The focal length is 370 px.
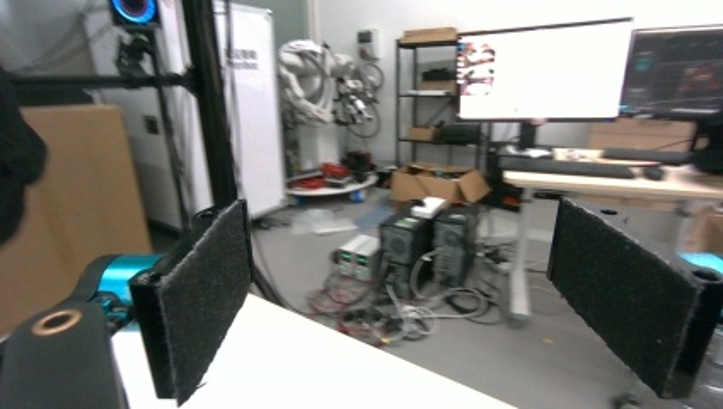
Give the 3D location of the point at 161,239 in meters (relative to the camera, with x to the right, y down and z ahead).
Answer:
(-1.217, 0.219, 2.243)

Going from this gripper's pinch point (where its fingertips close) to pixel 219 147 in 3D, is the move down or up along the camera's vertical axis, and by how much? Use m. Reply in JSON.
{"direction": "up", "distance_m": 0.217}

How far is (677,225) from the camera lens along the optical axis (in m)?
1.493

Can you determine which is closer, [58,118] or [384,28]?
[58,118]

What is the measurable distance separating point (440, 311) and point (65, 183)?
68.76 inches

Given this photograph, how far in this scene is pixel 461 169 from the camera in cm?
294.3

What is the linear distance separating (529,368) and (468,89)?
112.7 cm

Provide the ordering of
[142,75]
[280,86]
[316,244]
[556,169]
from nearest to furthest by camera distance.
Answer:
1. [142,75]
2. [556,169]
3. [316,244]
4. [280,86]

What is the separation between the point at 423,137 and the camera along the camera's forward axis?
3.123 m

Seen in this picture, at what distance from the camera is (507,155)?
5.023 ft

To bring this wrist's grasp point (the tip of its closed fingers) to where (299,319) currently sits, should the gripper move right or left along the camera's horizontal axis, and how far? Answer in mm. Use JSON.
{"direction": "left", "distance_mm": 103}

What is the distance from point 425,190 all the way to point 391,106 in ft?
3.786

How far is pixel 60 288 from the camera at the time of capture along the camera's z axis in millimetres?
1656

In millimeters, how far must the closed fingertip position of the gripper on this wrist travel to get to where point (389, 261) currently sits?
1621

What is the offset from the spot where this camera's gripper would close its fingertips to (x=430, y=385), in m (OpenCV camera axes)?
(0.073, 0.210, 0.325)

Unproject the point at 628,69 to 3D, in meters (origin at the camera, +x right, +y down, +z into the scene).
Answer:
(0.994, -0.501, 1.370)

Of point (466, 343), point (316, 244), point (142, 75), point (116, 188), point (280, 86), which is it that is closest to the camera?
point (142, 75)

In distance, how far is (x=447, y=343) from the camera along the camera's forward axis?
146.8cm

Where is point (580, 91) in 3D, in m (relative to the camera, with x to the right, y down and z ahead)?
(0.849, -0.435, 1.428)

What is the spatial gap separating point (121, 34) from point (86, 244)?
106.3 centimetres

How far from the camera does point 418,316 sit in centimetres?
161.8

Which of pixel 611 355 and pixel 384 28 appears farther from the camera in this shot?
pixel 384 28

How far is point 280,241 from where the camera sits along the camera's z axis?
238.4 cm

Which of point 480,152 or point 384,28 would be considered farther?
point 384,28

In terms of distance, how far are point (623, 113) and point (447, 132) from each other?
1614 mm

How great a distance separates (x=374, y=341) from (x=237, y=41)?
69.51 inches

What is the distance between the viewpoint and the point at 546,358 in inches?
54.14
